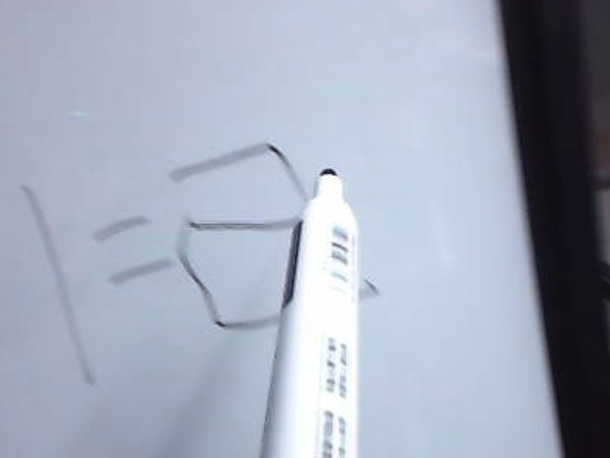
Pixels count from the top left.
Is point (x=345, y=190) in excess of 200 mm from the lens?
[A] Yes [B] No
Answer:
A
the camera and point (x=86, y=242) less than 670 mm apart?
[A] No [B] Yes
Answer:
B
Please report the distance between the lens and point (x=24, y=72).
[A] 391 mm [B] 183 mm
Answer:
A
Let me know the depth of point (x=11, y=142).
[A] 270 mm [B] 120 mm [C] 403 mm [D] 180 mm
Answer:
C
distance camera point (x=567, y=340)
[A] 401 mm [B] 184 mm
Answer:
A
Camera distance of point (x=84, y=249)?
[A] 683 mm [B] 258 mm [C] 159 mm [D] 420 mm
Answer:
D
